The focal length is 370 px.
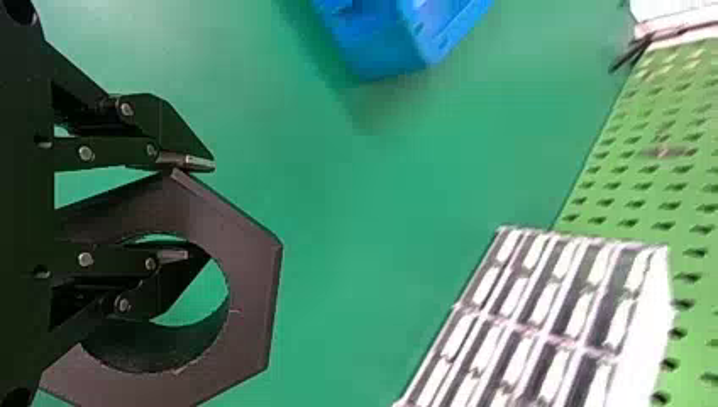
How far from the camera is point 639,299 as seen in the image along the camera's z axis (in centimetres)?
41.2

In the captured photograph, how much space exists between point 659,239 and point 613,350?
0.332 metres

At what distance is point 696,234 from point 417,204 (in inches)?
19.15

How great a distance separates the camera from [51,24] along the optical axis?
239mm

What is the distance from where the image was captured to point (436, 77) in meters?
0.484

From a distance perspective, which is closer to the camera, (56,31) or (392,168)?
(56,31)

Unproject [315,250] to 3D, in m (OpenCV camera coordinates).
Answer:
(-0.047, 0.045, 0.383)

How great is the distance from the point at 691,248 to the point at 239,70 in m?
0.708

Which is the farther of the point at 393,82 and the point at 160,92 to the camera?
the point at 393,82

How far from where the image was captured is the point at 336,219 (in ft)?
1.303

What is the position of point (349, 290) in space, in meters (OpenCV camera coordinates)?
(-0.013, 0.096, 0.417)

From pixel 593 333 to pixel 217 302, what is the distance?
41.1cm

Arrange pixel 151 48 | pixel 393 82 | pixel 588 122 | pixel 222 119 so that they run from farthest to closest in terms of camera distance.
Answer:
pixel 588 122, pixel 393 82, pixel 222 119, pixel 151 48

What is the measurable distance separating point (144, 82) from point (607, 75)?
1.001 metres

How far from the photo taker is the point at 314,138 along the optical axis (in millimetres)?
372

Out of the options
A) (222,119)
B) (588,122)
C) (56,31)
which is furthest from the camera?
(588,122)

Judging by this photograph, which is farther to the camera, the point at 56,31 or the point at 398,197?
the point at 398,197

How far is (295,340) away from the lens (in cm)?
37.5

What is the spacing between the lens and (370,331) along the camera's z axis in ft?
1.456

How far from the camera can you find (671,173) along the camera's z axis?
2.272 feet

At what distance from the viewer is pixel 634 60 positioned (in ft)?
3.231

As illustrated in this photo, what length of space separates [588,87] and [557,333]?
62.4 centimetres

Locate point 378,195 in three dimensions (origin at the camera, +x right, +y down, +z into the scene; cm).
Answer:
(2.1, -1.3, 43.3)
